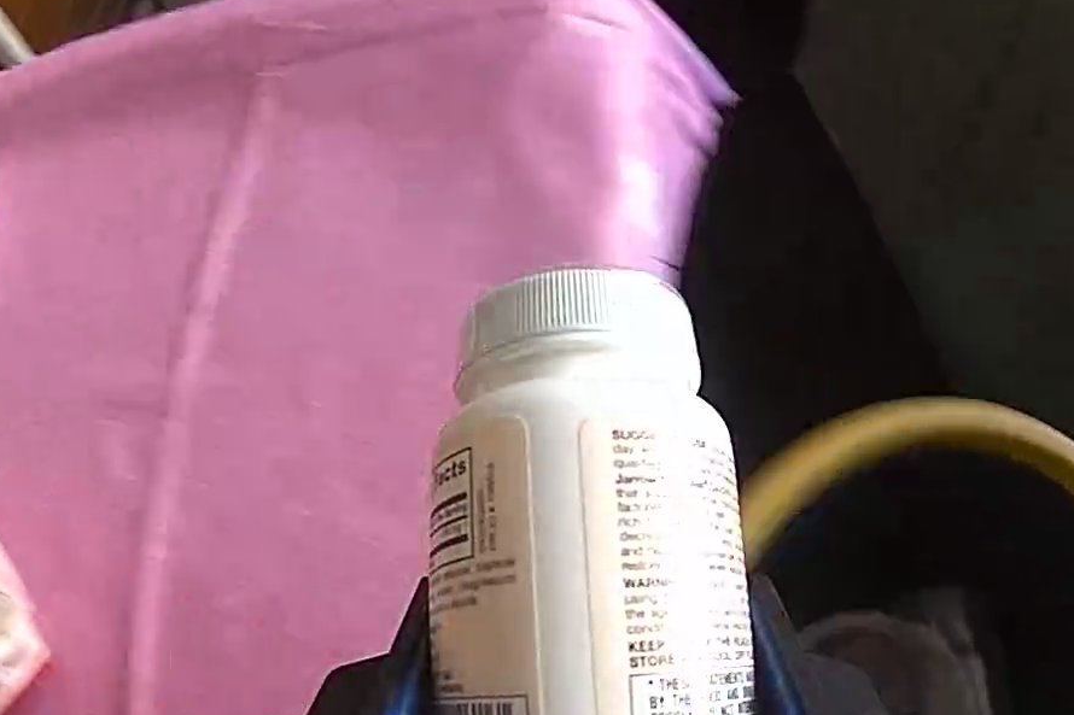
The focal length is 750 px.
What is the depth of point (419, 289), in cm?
25.1
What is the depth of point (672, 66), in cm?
31.6
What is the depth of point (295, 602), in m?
0.22
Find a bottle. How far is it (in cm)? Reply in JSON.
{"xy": [588, 550], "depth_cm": 8.9}
